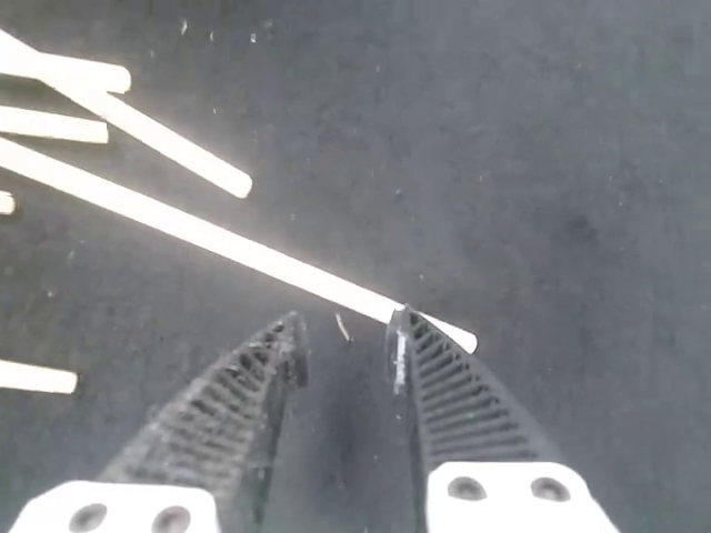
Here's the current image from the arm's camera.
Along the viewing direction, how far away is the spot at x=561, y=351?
16.3 cm.
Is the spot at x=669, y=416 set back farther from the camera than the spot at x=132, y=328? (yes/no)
Yes.
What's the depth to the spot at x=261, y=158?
15.8 cm.
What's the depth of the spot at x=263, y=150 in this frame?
15.9 cm.
